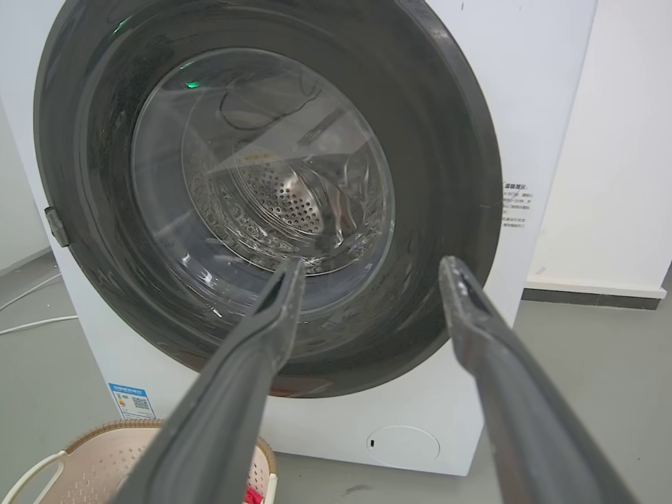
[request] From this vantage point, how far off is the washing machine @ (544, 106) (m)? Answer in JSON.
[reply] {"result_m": 0.299}
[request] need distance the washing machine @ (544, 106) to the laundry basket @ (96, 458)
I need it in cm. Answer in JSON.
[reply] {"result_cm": 73.7}
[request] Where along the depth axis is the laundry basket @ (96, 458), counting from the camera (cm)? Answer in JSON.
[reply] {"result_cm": 52.7}
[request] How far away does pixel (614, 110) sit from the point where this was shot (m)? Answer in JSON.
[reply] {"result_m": 0.753}
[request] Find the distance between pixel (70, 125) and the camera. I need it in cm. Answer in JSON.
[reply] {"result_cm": 37.3}
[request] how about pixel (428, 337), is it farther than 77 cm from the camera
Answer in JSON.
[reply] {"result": false}
